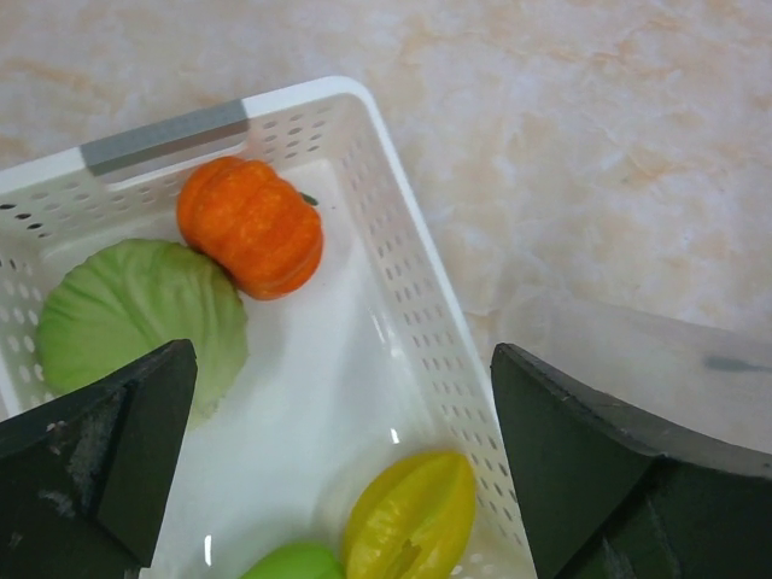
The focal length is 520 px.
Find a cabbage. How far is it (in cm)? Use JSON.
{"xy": [147, 294], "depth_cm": 23.5}
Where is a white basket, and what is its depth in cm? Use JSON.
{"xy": [361, 389], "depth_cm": 33.2}
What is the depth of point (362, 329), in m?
0.34
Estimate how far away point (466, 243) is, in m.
0.36
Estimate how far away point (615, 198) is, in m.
0.39
